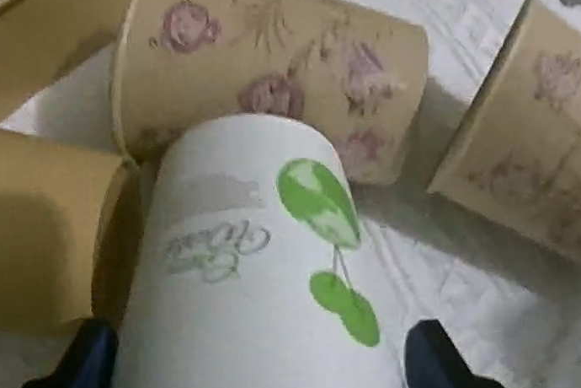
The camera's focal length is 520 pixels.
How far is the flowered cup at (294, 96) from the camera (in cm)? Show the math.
Actual size ≈ 7.9 cm
Edges: (117, 43), (408, 131)
Size in the image = sqrt((408 - 117)^2 + (131 - 43)^2) = 304 px
Depth = focal length * actual size / size in the image = 520 * 7.9 / 304 = 13.5 cm
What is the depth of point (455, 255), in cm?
16.2
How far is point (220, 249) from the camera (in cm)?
10.3
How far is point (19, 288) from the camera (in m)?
0.12
